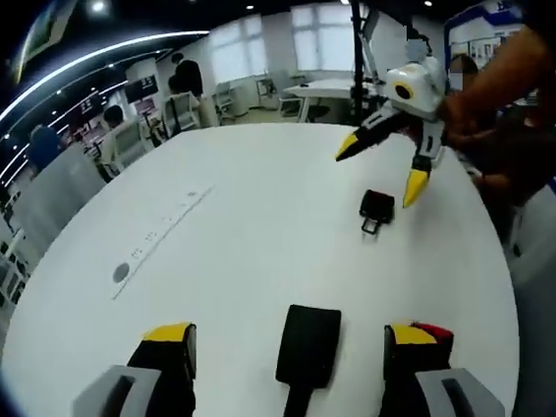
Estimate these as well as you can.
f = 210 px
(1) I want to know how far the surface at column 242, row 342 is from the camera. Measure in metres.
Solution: 0.176
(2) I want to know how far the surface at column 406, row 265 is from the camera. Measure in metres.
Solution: 0.218
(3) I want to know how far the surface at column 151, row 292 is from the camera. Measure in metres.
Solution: 0.232
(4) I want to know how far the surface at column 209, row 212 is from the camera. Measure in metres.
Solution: 0.354
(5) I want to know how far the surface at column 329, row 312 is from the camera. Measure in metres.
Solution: 0.164
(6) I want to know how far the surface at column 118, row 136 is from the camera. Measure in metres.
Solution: 1.615
